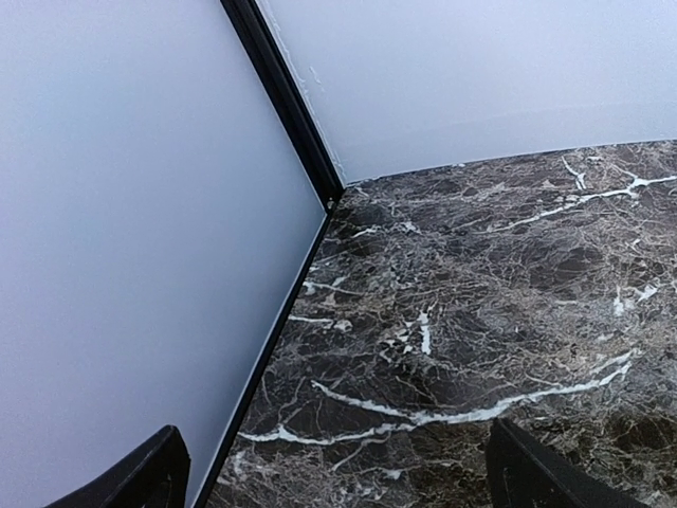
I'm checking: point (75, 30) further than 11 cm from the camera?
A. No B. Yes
B.

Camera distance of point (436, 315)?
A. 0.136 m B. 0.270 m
B.

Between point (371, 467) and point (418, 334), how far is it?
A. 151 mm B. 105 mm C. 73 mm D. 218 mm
B.

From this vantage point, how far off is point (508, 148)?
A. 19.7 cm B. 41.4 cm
B.

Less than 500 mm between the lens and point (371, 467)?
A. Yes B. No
A.

